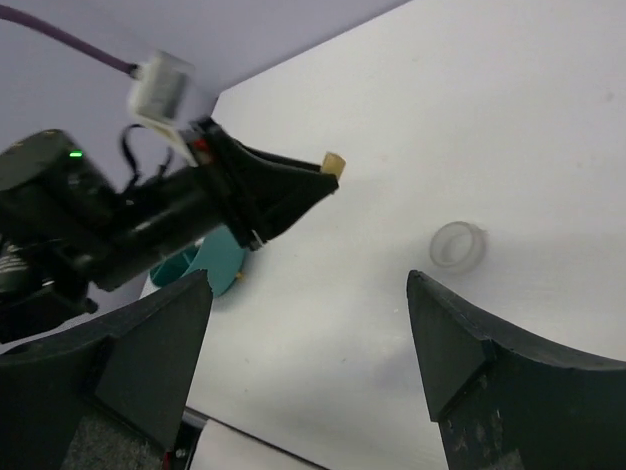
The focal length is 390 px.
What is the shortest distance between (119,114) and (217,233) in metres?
0.48

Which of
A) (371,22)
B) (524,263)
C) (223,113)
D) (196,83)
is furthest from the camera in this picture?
(196,83)

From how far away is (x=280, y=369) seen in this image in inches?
19.70

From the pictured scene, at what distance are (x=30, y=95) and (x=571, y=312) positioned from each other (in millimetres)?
927

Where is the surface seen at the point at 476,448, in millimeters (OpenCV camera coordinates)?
(34, 45, 81)

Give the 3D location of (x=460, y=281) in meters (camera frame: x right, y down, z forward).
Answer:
(0.149, 0.047, 0.393)

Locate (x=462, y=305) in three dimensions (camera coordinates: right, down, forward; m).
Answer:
(0.040, 0.019, 0.105)

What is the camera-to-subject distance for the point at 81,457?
0.08m

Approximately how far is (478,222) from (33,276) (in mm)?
392

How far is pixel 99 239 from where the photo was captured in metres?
0.26

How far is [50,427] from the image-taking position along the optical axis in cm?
6.5

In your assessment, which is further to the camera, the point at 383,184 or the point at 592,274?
the point at 383,184

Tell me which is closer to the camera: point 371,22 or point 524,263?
point 524,263

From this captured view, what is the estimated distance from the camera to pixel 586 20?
419mm

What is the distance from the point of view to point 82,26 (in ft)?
2.69

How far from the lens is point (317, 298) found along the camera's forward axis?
50.9 centimetres

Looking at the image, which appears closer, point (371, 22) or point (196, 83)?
point (371, 22)

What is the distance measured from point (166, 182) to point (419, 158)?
0.32m

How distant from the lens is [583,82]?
0.39 meters

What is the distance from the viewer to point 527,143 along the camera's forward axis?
406 millimetres

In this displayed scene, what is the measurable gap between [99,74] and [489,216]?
841 mm

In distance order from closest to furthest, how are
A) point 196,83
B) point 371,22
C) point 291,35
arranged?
1. point 371,22
2. point 291,35
3. point 196,83

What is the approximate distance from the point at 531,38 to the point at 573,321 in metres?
0.34
